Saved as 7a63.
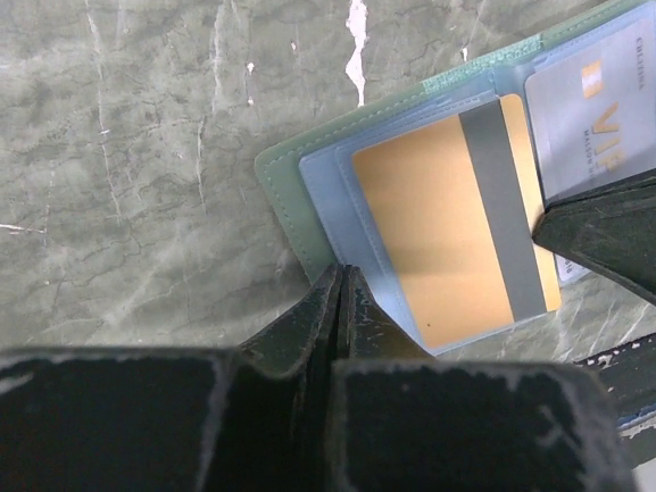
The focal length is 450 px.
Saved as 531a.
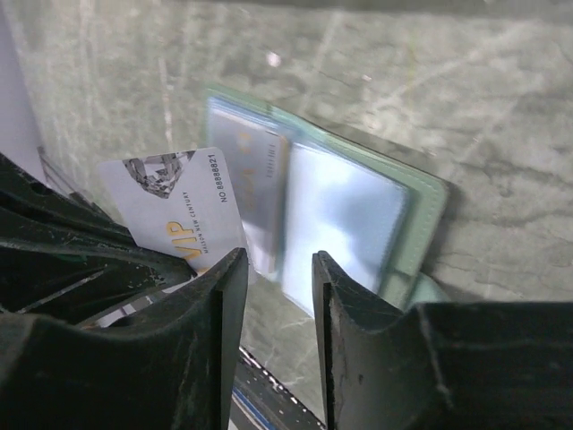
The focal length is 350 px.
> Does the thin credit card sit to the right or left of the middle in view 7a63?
Right.
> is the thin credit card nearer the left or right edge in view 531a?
Left.
